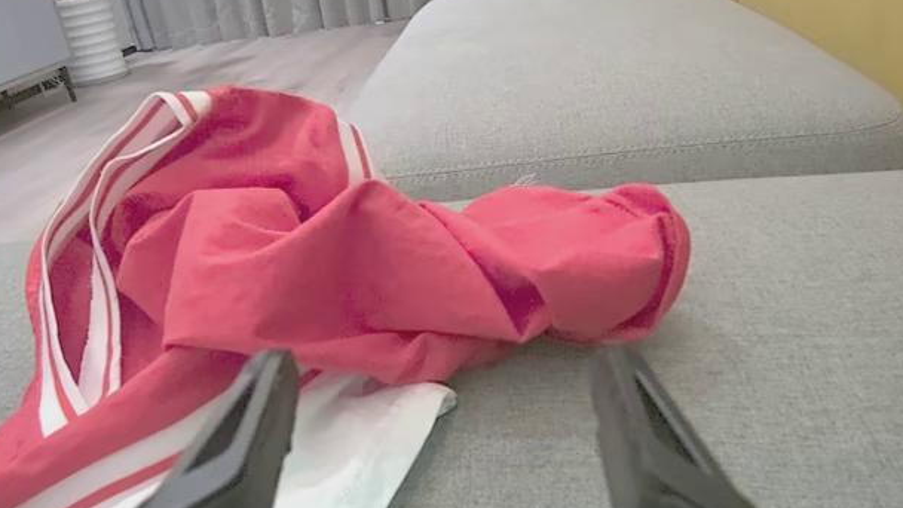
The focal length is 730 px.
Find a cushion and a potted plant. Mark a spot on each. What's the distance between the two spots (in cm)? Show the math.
Cushion: pixel (588, 79), depth ≈ 70.4 cm
Potted plant: pixel (86, 12), depth ≈ 312.0 cm
Difference across the image ≈ 195.9 cm
Depth difference = 312.0 − 70.4 = 241.6 cm
Straight-line distance = √(difference across the image² + depth difference²) = √(195.9² + 241.6²) = 311.0 cm
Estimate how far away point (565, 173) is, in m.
0.619
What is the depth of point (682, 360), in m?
0.265
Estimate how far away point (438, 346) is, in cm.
25.5
